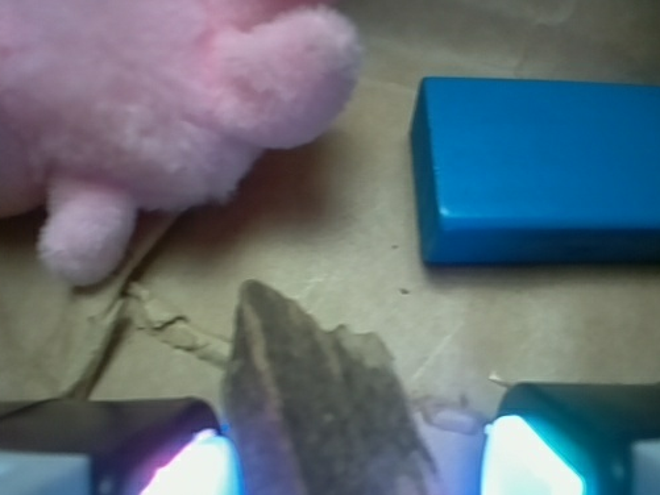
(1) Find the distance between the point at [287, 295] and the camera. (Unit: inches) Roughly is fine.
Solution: 3
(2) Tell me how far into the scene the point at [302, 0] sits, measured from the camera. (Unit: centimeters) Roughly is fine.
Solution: 6
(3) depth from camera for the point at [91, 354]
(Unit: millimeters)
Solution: 68
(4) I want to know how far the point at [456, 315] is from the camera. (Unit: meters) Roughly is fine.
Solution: 0.07
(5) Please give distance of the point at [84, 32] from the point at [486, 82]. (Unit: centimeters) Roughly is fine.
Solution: 6
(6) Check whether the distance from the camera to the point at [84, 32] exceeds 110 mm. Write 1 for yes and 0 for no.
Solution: 0
